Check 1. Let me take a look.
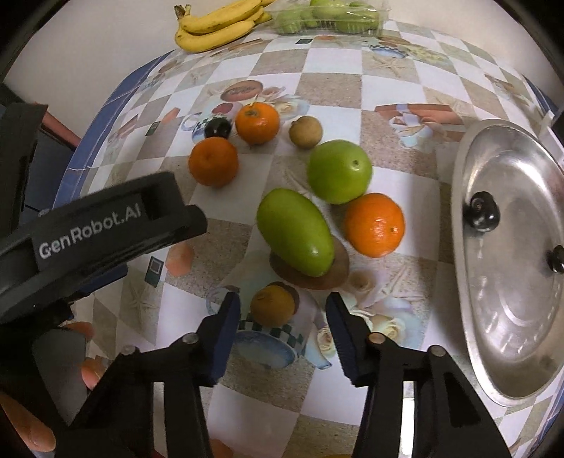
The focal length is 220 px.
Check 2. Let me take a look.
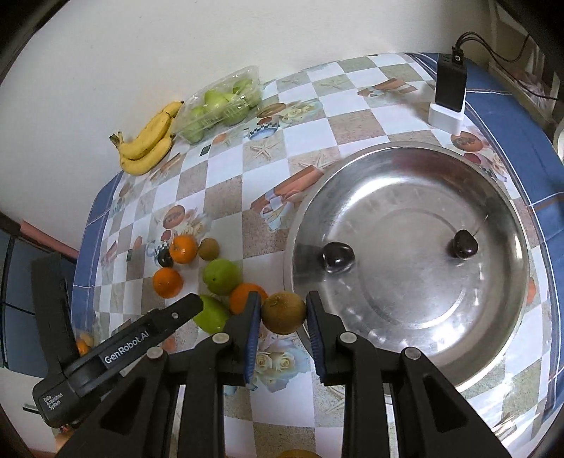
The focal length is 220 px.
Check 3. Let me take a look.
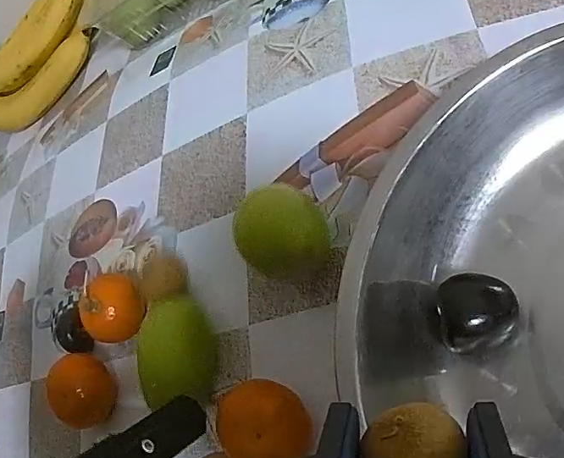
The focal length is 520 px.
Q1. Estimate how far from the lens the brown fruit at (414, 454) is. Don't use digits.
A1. ten centimetres

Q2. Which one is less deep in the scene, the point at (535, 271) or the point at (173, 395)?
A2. the point at (535, 271)

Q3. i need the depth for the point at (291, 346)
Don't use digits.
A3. twenty-two centimetres

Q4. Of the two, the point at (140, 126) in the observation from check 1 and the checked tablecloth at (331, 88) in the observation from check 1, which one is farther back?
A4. the point at (140, 126) in the observation from check 1

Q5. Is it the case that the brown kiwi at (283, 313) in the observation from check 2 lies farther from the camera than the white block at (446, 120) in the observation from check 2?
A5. no

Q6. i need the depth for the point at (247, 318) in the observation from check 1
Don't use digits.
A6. fourteen centimetres

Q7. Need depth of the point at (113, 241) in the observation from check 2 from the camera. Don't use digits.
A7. thirty-nine centimetres

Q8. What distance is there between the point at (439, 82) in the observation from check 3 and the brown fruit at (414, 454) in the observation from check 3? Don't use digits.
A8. eighteen centimetres

